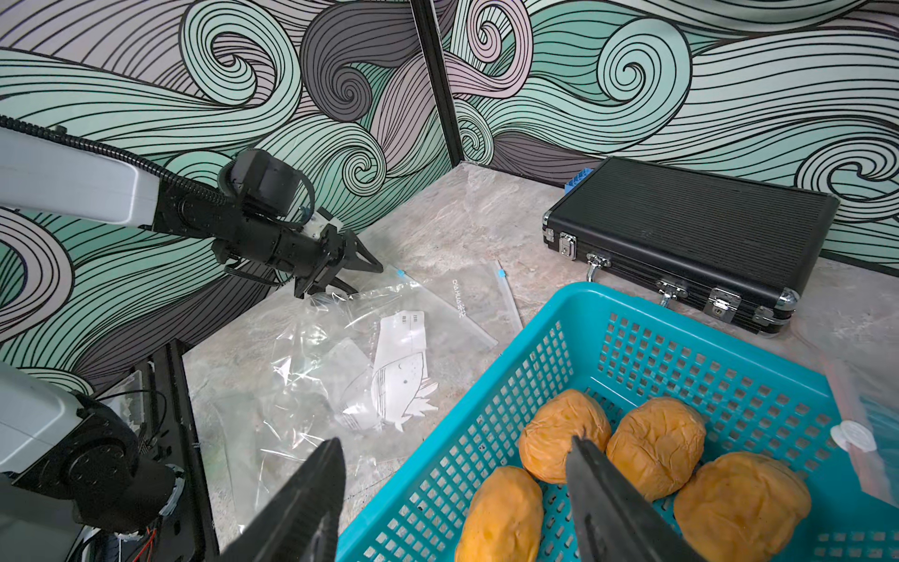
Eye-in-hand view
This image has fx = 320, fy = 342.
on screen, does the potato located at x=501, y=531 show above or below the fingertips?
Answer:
below
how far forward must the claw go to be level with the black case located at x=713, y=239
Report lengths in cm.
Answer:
30.8cm
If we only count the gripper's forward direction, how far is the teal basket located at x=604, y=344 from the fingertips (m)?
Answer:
0.212m
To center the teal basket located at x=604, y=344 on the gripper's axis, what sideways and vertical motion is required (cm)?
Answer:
15.4cm right and 12.2cm down
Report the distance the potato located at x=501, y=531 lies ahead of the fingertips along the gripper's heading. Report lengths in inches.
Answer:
2.8in
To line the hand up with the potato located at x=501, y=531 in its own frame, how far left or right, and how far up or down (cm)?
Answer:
3.1cm right and 18.0cm down
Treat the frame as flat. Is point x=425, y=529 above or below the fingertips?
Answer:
below
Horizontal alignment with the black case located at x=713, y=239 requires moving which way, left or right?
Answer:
right
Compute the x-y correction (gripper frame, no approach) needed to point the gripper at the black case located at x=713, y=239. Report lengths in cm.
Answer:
31.1cm right and 4.5cm down
